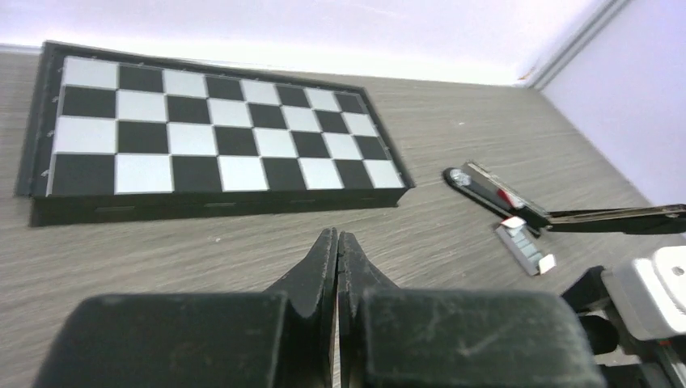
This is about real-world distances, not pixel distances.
The estimated distance from the spot at (x=312, y=122) to the spot at (x=558, y=102) is 0.729 m.
Straight-line distance, the spot at (x=343, y=132) to the spot at (x=582, y=202): 0.453 m.
The spot at (x=558, y=102) appears at a camera distance of 0.825 m.
Looking at the spot at (x=312, y=122) and the spot at (x=614, y=66), what sits nearer the lens is the spot at (x=312, y=122).
In this image, the depth of the spot at (x=343, y=132) is roughly 0.375 m.
Straight-line distance, the spot at (x=614, y=66) to the spot at (x=358, y=149): 0.702 m.
